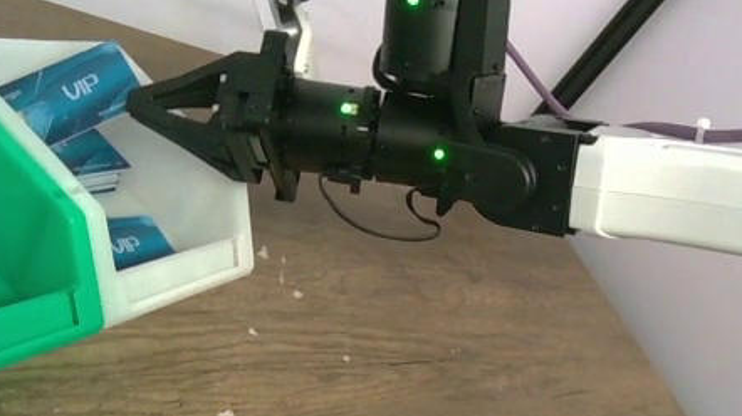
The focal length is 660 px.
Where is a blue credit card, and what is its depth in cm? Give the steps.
Location: (64, 99)
Opposite edges: (57, 62), (85, 128)
Size in the image = sqrt((85 - 57)^2 + (128 - 62)^2) = 72 px
True size ≈ 4.5 cm
Depth = focal length * true size / size in the image = 660 * 4.5 / 72 = 41.2 cm
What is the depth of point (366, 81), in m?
0.819
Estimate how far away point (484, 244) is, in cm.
77.2
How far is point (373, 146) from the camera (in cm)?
39.1
